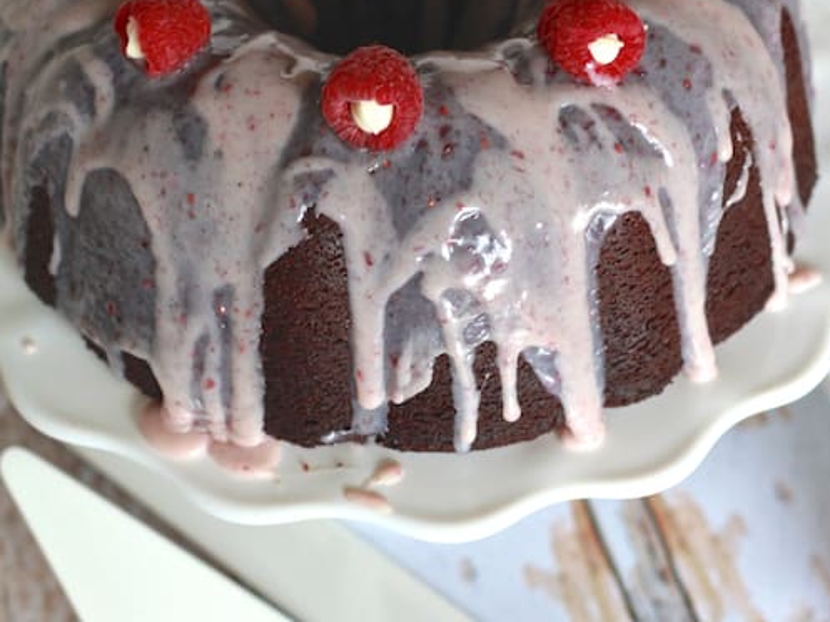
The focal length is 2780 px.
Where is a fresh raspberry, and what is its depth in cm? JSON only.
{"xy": [373, 99], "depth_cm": 69.2}
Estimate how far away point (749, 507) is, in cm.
81.9
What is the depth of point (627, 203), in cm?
71.8
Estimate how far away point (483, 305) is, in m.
0.715
